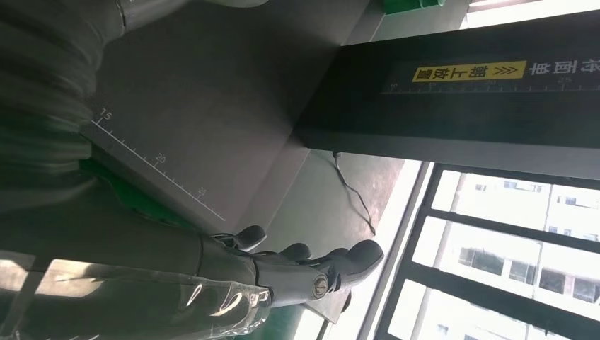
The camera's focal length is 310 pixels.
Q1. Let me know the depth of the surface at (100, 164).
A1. 22.6 centimeters

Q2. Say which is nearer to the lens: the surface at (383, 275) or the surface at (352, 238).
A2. The surface at (352, 238)

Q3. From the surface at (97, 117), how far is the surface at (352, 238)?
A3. 47.7 centimeters

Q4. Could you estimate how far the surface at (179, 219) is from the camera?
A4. 27.9 centimeters

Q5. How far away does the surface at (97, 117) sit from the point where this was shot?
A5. 20.8 centimeters

